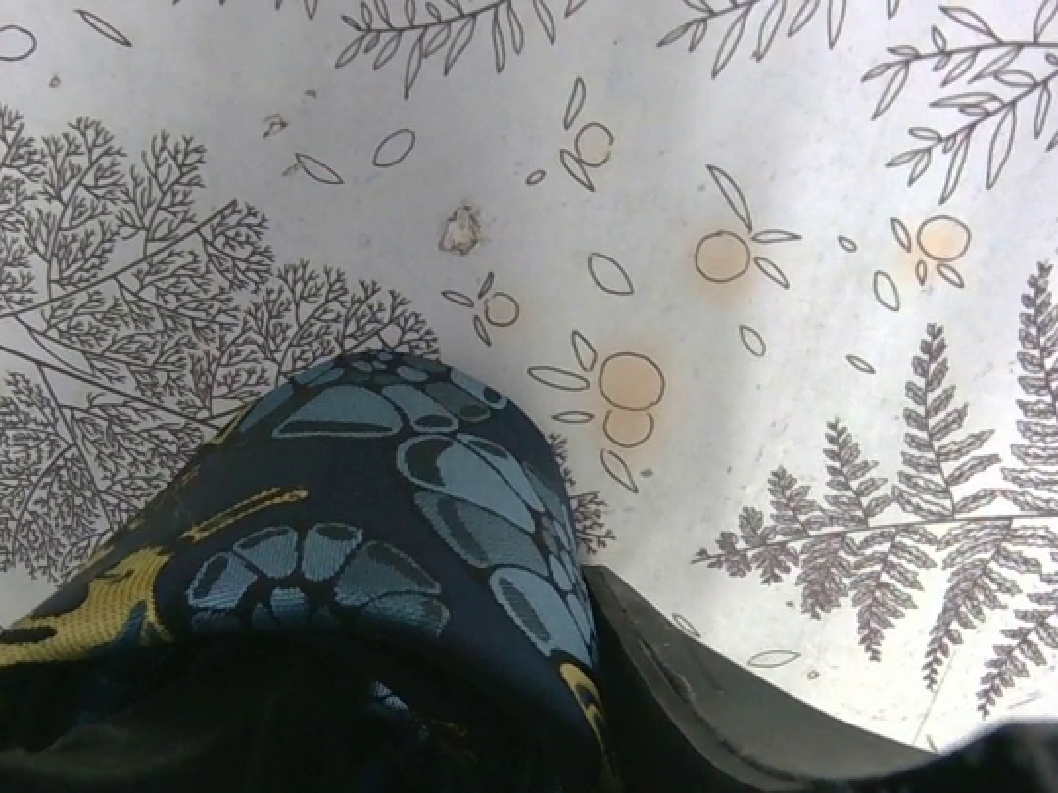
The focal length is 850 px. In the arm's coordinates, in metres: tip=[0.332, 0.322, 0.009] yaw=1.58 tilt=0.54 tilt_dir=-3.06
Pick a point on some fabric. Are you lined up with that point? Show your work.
Fabric: pixel (357, 533)
Spot straight below the gripper: (475, 571)
Offset right in the image ≈ -0.010 m
Offset up in the image ≈ 0.030 m
Image right, in the arm's axes = (cos(yaw), sin(yaw)) = (cos(1.58), sin(1.58)) = (-0.009, 1.000)
Image up, in the arm's axes = (-sin(yaw), cos(yaw)) = (-1.000, -0.009)
Move = offset right · image right + offset up · image up = -0.010 · (-0.009, 1.000) + 0.030 · (-1.000, -0.009) = (-0.030, -0.010) m
Goal = tip + move = (0.332, 0.322) + (-0.030, -0.010) = (0.302, 0.312) m
Length of the move = √((-0.030)² + (-0.010)²) = 0.032 m
Lined up (within 0.02 m)? 0.032 ≥ 0.02, so no
